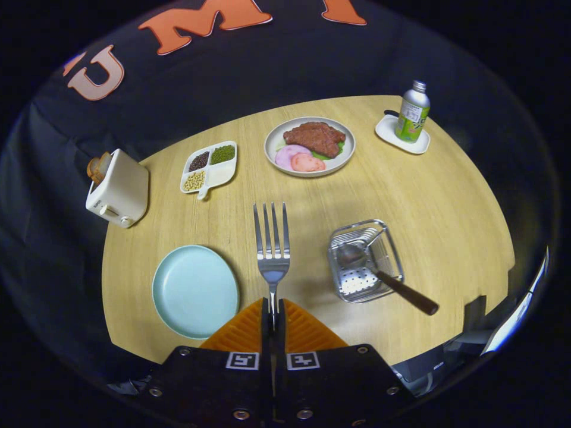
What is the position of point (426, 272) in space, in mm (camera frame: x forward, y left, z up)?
(252, -242, -109)

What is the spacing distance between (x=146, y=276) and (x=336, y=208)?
1.495 feet

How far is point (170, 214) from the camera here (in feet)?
1.395

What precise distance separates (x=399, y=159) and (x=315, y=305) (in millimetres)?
365

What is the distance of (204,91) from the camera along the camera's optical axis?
485 mm

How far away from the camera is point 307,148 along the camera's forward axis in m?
0.401

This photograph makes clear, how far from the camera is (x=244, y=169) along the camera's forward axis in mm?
433

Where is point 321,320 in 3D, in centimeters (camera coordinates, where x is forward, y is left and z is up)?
(26.1, -6.0, -19.2)

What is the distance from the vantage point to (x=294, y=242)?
0.328m

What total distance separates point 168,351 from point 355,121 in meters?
0.773

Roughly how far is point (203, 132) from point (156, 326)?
2.218ft

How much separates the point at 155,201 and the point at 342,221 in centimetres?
49.0

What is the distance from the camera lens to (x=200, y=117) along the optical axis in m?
0.592

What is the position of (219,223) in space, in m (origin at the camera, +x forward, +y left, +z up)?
(0.379, 0.133, -0.022)

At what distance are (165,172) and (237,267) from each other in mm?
435

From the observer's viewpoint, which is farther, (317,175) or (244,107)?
(244,107)

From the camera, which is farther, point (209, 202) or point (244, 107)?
point (244, 107)

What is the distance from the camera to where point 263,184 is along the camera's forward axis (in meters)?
0.399

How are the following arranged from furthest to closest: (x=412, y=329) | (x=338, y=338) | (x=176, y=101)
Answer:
(x=176, y=101), (x=412, y=329), (x=338, y=338)

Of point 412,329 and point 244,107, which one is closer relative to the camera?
point 412,329

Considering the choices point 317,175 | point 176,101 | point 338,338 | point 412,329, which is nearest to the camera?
point 338,338

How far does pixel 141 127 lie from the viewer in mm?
560

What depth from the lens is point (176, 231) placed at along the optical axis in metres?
0.396
